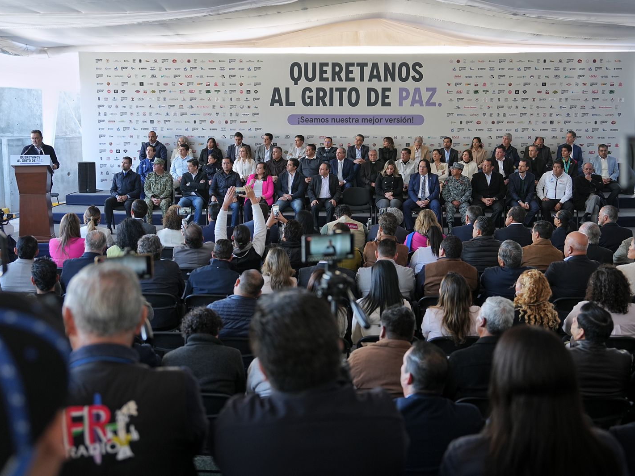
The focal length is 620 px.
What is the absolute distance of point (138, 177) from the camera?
1004 cm

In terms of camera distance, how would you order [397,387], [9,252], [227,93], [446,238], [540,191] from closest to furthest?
1. [397,387]
2. [446,238]
3. [9,252]
4. [540,191]
5. [227,93]

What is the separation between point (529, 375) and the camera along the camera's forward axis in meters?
1.44

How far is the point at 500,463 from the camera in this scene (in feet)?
4.70

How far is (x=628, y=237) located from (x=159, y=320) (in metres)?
4.82

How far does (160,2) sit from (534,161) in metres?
6.45

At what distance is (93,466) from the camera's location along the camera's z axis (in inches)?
63.0

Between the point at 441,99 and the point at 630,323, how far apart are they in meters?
8.20

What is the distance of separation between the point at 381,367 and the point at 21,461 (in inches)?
85.8

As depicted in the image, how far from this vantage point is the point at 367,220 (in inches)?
353

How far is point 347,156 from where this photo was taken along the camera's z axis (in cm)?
1108

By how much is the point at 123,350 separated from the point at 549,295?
2.89 metres

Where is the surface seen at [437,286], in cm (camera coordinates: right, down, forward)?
(92, 38, 478)

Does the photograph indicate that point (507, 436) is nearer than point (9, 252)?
Yes

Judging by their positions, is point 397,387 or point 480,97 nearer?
point 397,387

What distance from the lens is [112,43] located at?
1129 cm

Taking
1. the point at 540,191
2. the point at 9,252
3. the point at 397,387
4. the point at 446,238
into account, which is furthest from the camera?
the point at 540,191

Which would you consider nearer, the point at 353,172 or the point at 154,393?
the point at 154,393

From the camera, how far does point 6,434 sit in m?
0.81

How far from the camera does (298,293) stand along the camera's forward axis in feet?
5.27

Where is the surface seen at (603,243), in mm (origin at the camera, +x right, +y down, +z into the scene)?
(2967, 58, 6441)

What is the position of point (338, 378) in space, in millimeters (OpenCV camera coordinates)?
(53, 352, 1564)

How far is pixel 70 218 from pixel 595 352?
15.0 ft
